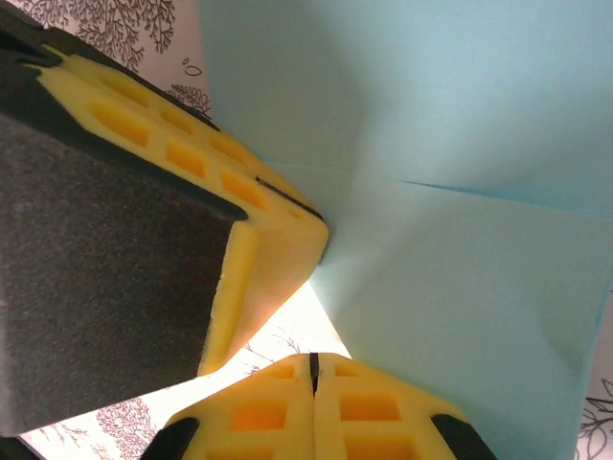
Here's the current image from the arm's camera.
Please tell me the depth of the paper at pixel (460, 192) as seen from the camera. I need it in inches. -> Around 3.0 inches.
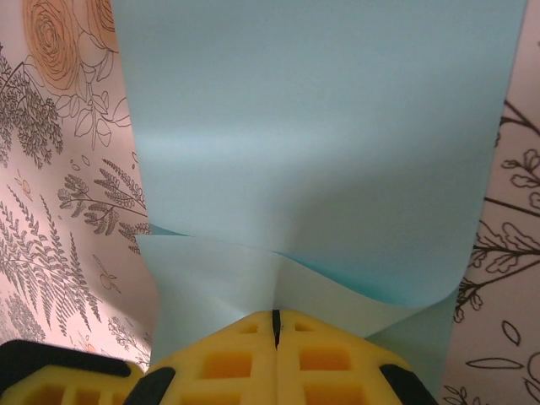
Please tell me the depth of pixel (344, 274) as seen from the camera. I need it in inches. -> Around 3.0 inches.
